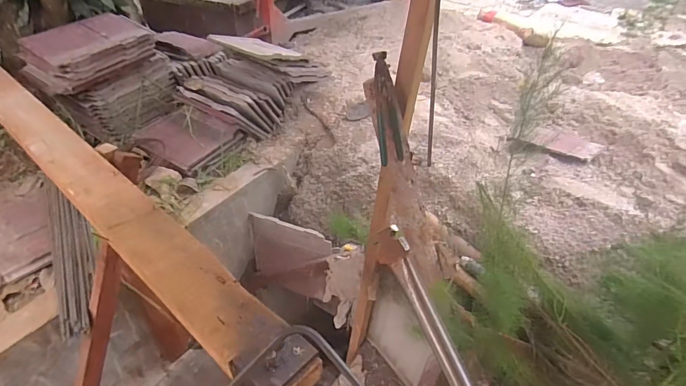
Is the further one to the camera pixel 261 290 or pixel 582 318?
pixel 261 290

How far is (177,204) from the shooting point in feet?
4.93

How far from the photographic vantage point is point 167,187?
154.6 cm

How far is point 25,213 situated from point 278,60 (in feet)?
3.63

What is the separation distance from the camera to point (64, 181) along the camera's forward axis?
970 mm

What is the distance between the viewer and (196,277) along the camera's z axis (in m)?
0.74

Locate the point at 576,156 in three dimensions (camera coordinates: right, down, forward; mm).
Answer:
(895, -141, 1548)

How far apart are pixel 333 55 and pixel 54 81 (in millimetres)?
1269

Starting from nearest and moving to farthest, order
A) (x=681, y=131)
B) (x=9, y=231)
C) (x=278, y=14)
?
1. (x=9, y=231)
2. (x=681, y=131)
3. (x=278, y=14)

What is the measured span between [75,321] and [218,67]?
122.3 cm

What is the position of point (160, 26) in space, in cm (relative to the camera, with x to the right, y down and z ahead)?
(-108.7, -99.5, 240.9)

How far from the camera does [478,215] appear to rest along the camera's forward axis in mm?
1345

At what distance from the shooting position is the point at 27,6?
1.57 metres

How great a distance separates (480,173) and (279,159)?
81.8 centimetres

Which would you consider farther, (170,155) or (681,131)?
(681,131)

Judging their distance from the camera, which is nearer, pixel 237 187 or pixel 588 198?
pixel 588 198

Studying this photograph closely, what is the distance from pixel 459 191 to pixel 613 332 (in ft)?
1.92

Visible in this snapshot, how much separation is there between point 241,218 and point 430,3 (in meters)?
1.22

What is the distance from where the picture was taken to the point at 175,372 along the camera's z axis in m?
1.56

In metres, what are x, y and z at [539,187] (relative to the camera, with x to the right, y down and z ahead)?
(0.684, -0.021, 1.408)

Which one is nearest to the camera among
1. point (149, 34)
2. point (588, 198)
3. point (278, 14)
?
point (588, 198)

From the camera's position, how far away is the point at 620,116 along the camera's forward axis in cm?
182.0

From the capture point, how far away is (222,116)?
174.1cm
